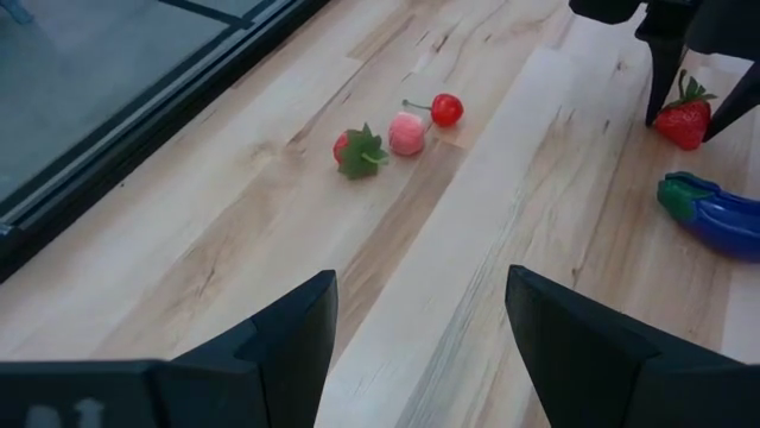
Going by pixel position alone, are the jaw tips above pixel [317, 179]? No.
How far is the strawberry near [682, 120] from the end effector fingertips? The strawberry near [682, 120] is 0.270 m away.
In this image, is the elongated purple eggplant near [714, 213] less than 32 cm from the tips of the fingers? Yes
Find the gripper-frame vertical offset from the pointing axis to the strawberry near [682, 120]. Shift 0.028 m up.
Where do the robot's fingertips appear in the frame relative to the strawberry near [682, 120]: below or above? The robot's fingertips appear below the strawberry near [682, 120] in the frame.
